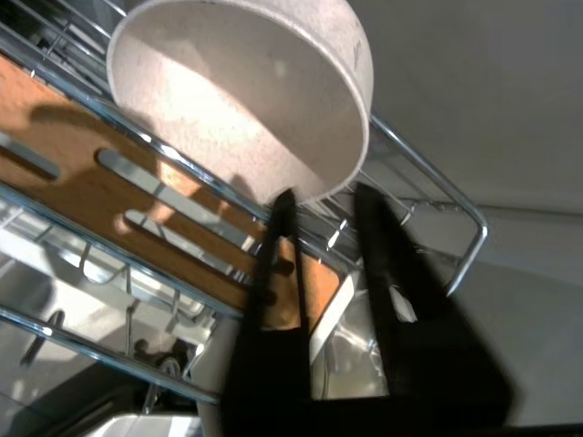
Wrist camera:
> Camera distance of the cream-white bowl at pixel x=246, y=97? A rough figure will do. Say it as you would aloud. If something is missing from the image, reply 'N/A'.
Twenty-one centimetres.
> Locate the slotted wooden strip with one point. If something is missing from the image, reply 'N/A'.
x=81, y=179
